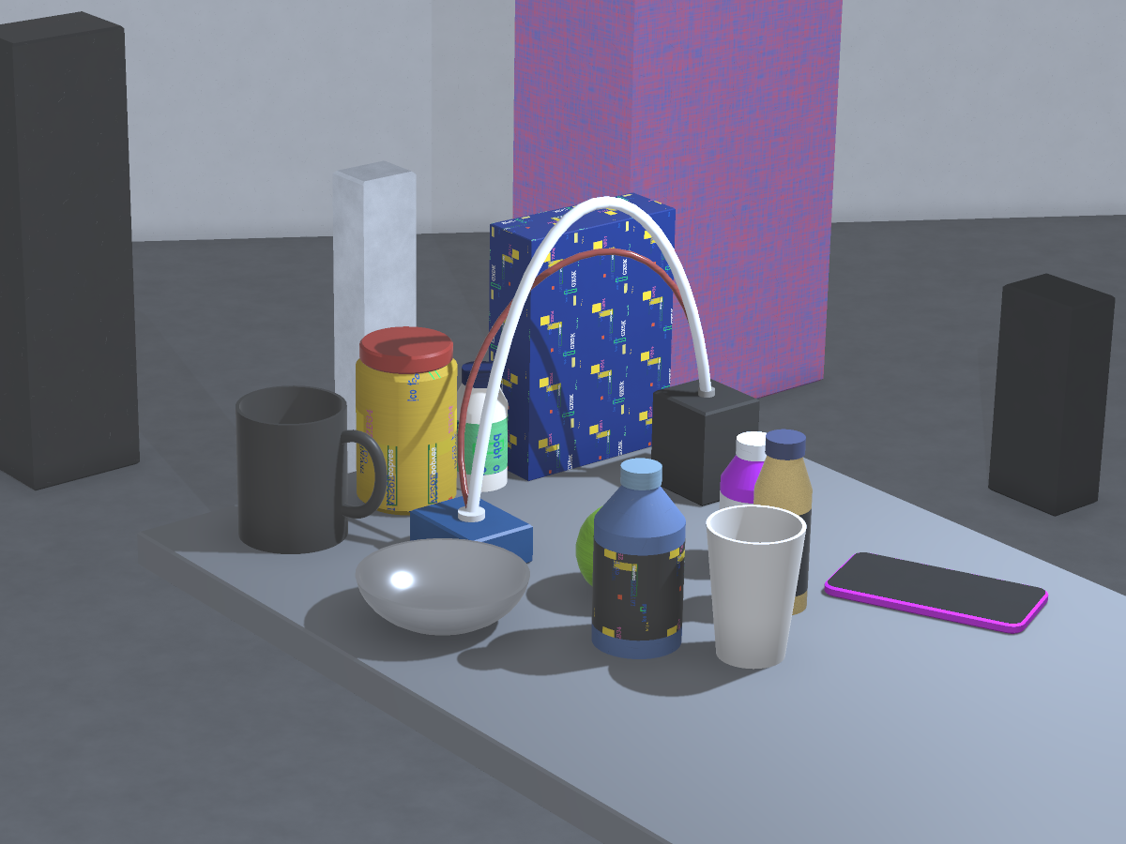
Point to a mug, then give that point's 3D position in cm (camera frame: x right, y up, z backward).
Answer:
[297,470], at (-20.6, -3.7, -238.1)

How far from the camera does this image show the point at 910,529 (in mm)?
2473

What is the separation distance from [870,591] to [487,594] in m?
0.292

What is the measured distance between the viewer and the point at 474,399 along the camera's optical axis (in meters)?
2.506

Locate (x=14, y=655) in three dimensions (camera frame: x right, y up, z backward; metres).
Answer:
(-0.749, -0.320, -4.193)

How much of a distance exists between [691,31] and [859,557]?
252.0 centimetres

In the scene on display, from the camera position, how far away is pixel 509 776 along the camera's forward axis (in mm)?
2110

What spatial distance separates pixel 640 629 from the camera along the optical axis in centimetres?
223.1

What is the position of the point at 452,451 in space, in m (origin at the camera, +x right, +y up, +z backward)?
(-0.089, -0.024, -2.484)

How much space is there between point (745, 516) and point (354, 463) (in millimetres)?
1878

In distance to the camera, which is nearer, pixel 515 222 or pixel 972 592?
pixel 972 592

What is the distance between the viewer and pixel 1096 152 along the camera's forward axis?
611.5 centimetres

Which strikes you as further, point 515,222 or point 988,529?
point 988,529

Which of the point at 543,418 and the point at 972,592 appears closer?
the point at 972,592

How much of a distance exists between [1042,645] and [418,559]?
0.474 metres

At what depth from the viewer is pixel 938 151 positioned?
606.7 cm

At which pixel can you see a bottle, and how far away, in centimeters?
(638, 567), 221.3 centimeters

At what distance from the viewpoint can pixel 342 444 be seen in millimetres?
2402

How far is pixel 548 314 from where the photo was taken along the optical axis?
2512mm
